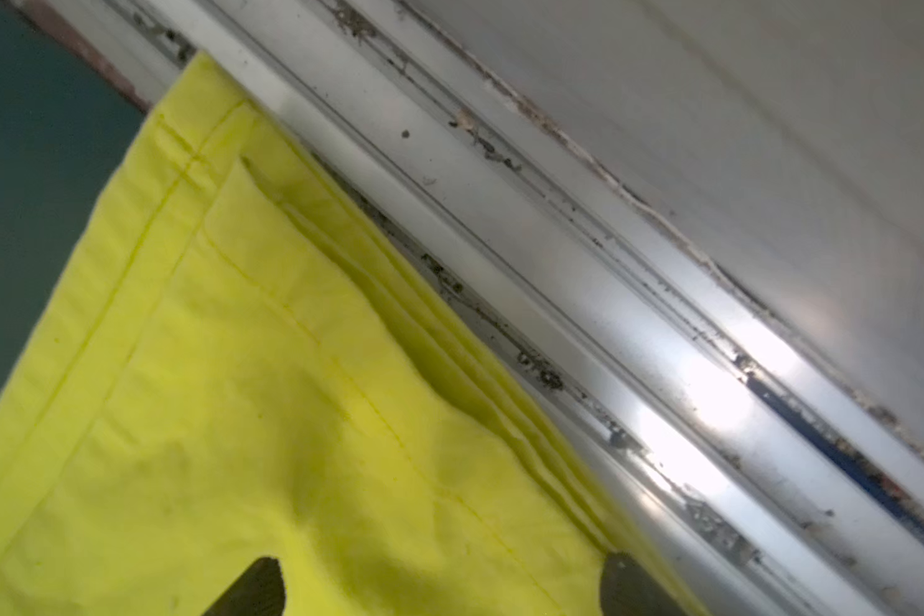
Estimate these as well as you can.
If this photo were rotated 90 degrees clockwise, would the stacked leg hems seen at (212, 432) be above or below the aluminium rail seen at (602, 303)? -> Above
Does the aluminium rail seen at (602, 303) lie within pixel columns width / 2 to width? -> Yes
